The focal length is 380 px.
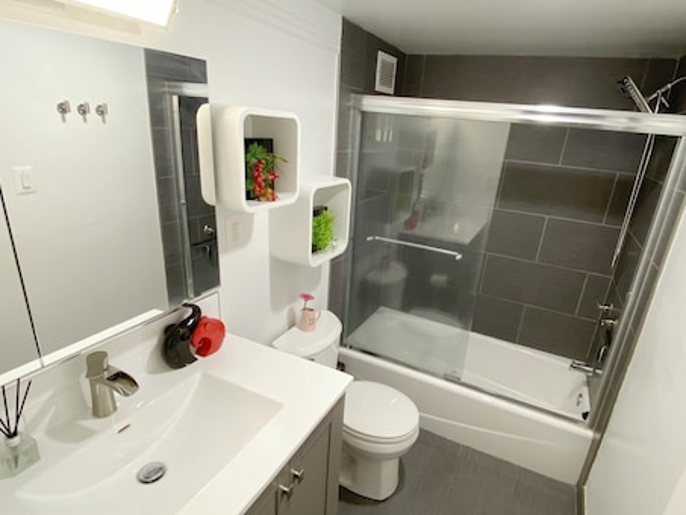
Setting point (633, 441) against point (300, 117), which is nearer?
point (633, 441)

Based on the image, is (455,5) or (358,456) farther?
(358,456)

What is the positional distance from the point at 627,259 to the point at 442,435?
4.46 feet

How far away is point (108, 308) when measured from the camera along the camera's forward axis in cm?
112

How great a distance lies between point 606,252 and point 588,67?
1.02 m

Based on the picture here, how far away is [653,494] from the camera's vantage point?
3.14ft

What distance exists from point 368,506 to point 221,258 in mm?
1292

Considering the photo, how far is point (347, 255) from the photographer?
7.37 ft

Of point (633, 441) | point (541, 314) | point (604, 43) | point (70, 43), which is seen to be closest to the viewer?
point (70, 43)

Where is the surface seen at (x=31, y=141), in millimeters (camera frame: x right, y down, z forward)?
(-678, -253, 918)

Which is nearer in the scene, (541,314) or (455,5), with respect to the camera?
(455,5)

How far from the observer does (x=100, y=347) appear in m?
1.11

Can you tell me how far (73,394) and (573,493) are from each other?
2124 mm

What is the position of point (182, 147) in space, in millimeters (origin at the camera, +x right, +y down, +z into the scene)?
(-471, -326, 1206)

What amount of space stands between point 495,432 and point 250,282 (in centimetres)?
148

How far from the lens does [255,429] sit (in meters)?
1.14

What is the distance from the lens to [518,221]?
7.59 feet

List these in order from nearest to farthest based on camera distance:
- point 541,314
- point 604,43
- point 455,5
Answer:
1. point 455,5
2. point 604,43
3. point 541,314

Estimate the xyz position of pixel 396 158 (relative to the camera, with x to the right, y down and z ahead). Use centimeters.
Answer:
(32, -57, 221)

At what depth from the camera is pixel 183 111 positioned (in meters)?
1.18

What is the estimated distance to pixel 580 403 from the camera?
6.45ft

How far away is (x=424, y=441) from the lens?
2.08 m

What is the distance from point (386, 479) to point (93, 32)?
1.89 metres
